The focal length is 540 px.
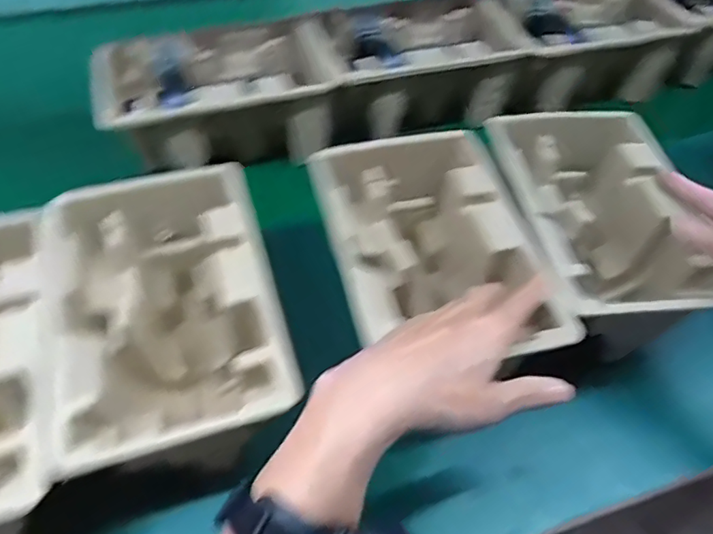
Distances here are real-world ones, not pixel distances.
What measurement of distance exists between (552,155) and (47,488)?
0.451 metres

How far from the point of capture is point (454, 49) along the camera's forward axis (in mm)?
600

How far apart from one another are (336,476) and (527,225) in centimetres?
25.4

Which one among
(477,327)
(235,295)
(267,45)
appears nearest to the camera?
(477,327)

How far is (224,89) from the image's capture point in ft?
1.759

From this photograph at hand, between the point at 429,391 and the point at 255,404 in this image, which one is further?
the point at 255,404

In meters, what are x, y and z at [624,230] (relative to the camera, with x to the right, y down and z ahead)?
(0.244, -0.033, 0.489)

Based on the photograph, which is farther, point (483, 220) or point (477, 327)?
point (483, 220)

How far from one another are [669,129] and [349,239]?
1.754 ft

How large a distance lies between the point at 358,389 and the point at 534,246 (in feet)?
0.669

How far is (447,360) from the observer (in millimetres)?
287

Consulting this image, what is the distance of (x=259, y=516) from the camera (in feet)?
0.843

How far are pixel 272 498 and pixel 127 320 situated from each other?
0.177 meters

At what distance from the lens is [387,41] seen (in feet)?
2.006

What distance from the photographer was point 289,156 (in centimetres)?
61.4

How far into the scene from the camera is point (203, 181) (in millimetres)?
448

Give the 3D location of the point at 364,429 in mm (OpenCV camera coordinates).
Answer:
(4, 78, 261)

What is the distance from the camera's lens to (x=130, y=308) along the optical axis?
0.374 meters

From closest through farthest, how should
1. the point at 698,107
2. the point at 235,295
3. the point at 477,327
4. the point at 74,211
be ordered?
the point at 477,327 < the point at 235,295 < the point at 74,211 < the point at 698,107

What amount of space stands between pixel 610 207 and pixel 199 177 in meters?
0.371

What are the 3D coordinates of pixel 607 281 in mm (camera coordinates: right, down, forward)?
(227, 14, 488)

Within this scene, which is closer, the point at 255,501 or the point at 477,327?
the point at 255,501

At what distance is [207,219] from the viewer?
41.9cm
